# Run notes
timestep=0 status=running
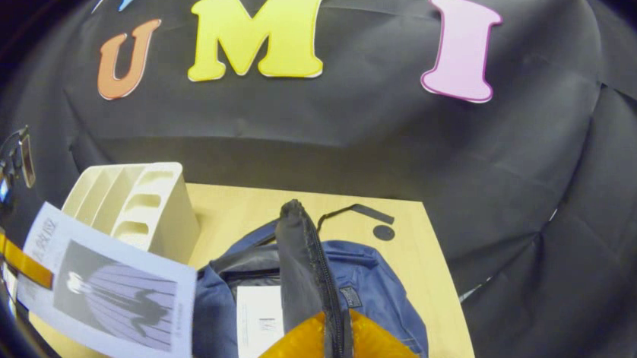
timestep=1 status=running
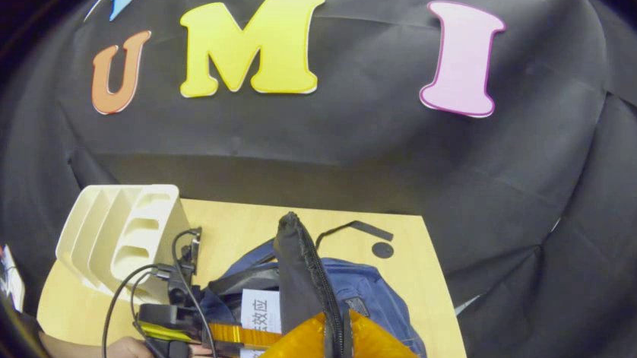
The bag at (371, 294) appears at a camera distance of 43 cm.
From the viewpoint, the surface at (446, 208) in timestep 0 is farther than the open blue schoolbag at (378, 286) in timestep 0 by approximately 25 cm.
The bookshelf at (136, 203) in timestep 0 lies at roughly 41 cm from the camera.
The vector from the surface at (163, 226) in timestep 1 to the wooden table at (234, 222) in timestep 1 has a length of 29 cm.
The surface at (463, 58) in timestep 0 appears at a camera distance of 42 cm.
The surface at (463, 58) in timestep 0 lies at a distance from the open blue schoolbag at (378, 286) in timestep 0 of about 57 cm.
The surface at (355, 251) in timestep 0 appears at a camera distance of 48 cm.
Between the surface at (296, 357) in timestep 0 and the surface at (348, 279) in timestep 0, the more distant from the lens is the surface at (348, 279) in timestep 0.
